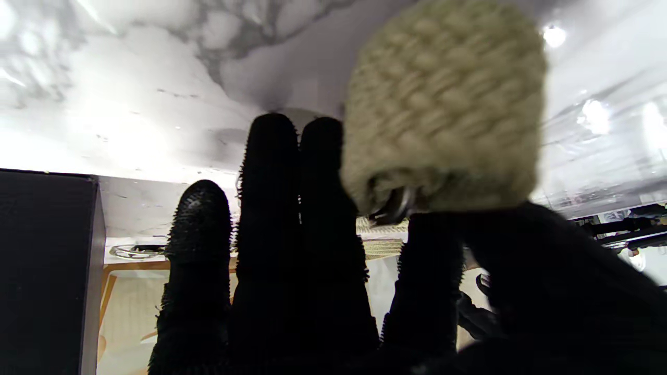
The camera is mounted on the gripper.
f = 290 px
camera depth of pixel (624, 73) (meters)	0.102
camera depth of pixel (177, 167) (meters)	0.131
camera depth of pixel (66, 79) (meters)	0.072
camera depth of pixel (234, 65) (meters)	0.075
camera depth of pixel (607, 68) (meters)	0.098
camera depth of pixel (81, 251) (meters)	0.116
